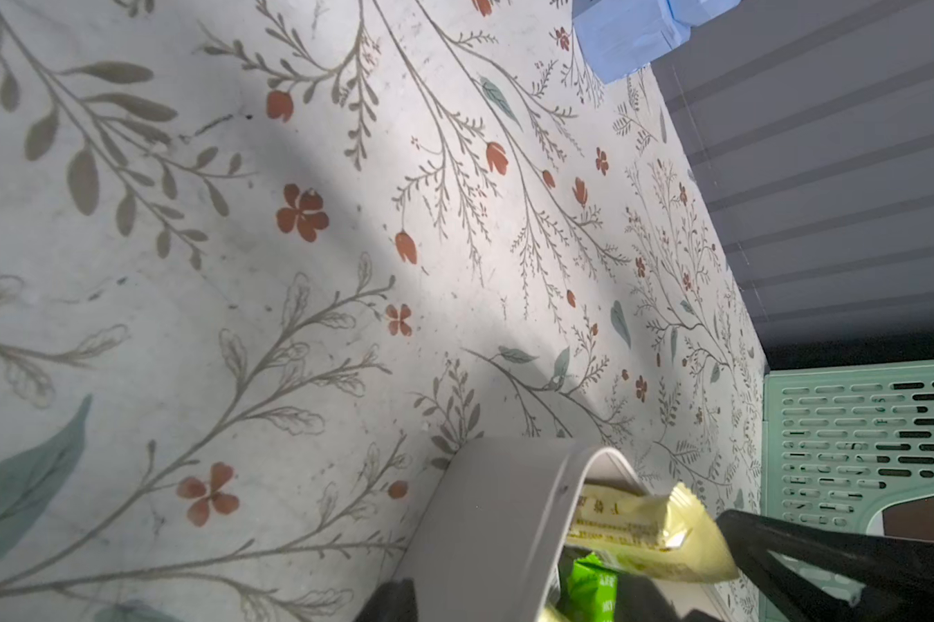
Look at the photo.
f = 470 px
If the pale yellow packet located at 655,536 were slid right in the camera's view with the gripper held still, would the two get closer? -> No.
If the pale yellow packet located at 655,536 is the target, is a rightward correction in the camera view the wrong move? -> No.
